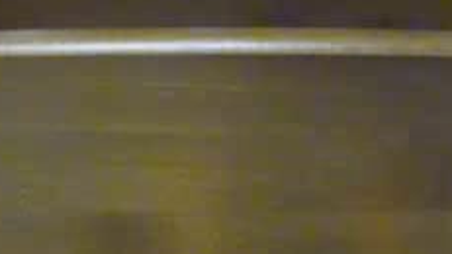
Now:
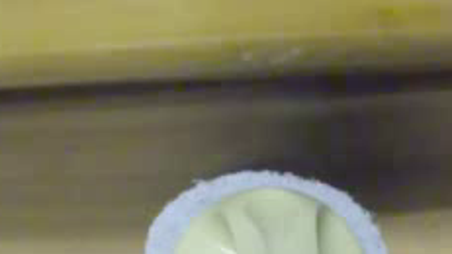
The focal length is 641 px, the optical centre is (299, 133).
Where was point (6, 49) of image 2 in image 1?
out of view
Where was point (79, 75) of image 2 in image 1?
out of view
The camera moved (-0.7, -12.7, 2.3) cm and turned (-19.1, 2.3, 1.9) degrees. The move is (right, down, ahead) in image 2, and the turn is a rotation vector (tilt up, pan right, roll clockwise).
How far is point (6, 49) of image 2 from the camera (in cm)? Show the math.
Match in image 1: out of view, so can't triangulate
Depth ≈ 18.0 cm
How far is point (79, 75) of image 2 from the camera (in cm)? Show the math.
Match in image 1: out of view, so can't triangulate
Depth ≈ 18.1 cm
